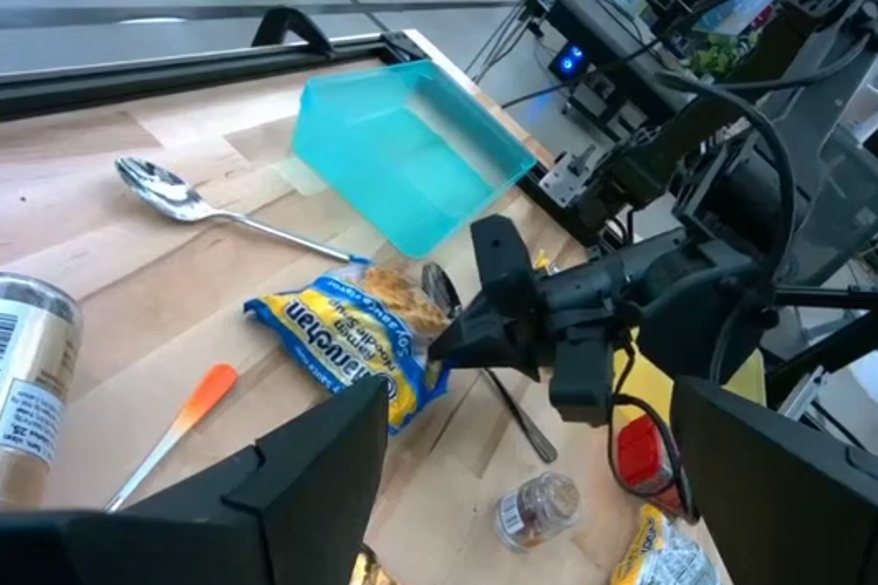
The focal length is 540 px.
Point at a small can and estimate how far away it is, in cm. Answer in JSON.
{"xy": [15, 315], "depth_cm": 23.3}
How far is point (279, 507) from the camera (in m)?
0.061
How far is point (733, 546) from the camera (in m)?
0.087
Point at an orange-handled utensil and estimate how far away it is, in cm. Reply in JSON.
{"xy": [222, 375], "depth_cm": 33.0}
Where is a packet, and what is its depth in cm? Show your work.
Position in the image: (358, 323)
Opposite edges: (315, 282), (435, 399)
Size in pixels = sqrt((435 - 315)**2 + (399 - 282)**2) = 168 px
True size ~ 12.2 cm
Depth = focal length * true size / size in pixels = 540 * 12.2 / 168 = 39.2 cm
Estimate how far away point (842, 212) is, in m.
1.921
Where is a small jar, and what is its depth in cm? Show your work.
Position in the image: (539, 506)
Opposite edges: (523, 485), (551, 538)
Size in pixels = sqrt((551 - 523)**2 + (538 - 485)**2) = 60 px
True size ~ 3.9 cm
Depth = focal length * true size / size in pixels = 540 * 3.9 / 60 = 35.1 cm
